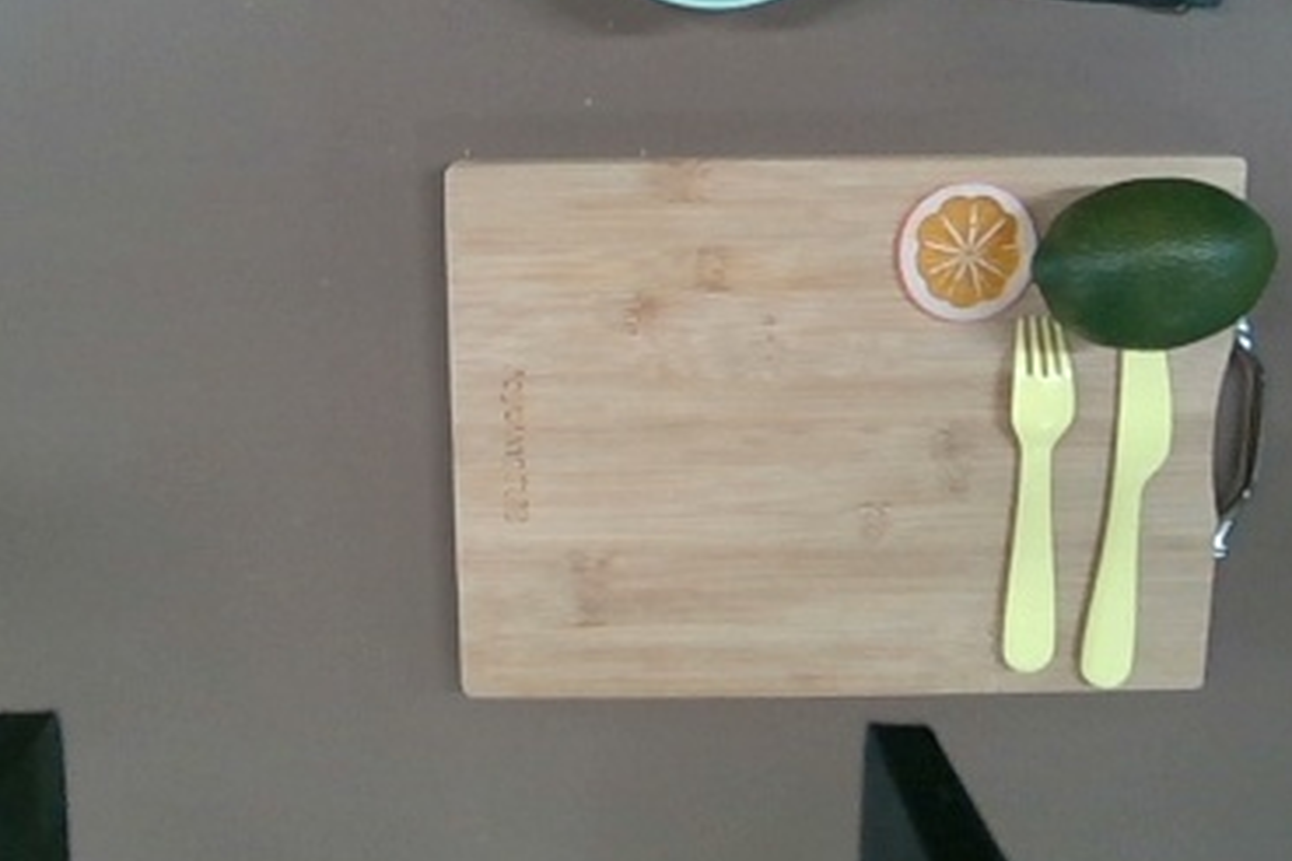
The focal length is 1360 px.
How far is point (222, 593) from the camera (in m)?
0.606
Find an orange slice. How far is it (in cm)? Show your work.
Location: (964, 239)
Opposite edges: (966, 183), (966, 320)
Size in pixels = 320 - 183 = 137 px
Real size ≈ 5.6 cm
Distance from the camera = focal length · real size / size in pixels = 1360 · 5.6 / 137 = 55.6 cm
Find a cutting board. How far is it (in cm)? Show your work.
Location: (740, 467)
Opposite edges: (845, 159), (845, 694)
Size in pixels = 694 - 159 = 535 px
Real size ≈ 23.8 cm
Distance from the camera = focal length · real size / size in pixels = 1360 · 23.8 / 535 = 60.5 cm
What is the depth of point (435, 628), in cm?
60.7
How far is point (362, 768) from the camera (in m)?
0.620
